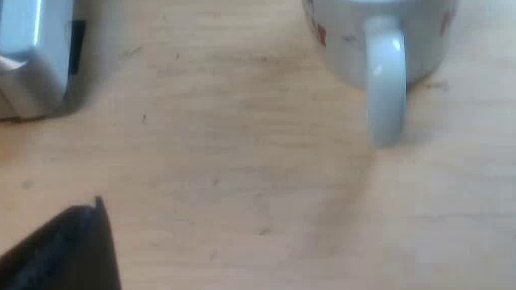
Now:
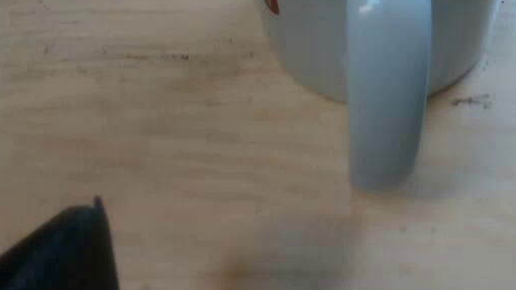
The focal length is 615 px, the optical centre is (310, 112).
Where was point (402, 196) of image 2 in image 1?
[397, 144]
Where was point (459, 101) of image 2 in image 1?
[431, 86]
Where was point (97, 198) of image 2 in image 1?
[227, 150]
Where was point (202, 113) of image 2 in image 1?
[279, 96]
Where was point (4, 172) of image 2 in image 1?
[168, 134]
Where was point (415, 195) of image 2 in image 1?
[404, 143]
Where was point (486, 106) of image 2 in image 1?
[446, 89]
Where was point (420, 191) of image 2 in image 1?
[407, 141]
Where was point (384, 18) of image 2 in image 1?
[383, 79]
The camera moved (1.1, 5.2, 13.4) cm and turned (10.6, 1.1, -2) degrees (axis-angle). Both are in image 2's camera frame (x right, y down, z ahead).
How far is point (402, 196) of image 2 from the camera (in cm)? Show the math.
Same point in image 1: (397, 144)
Lens distortion: small
With the camera's turn undone = (397, 144) rotated by (-10.6, -1.1, 2) degrees = (384, 263)
Shift in y = 263 - 196 = 67 px
Pixels from centre = 263 - 112 = 151 px
Depth = (focal length * move down - pixels from centre * move ahead) / shift = (615 * 5.2 - 151 * 13.4) / 67 = (3198 - 2023.4) / 67 = 1174.6 / 67 = 17.5 cm
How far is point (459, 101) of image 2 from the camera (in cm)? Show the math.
Same point in image 1: (431, 86)
Lens distortion: small
With the camera's turn undone = (431, 86) rotated by (-10.6, -1.1, 2) degrees = (419, 204)
Shift in y = 204 - 101 = 103 px
Pixels from centre = 204 - 112 = 92 px
Depth = (focal length * move down - pixels from centre * move ahead) / shift = (615 * 5.2 - 92 * 13.4) / 103 = (3198 - 1232.8) / 103 = 1965.2 / 103 = 19.1 cm
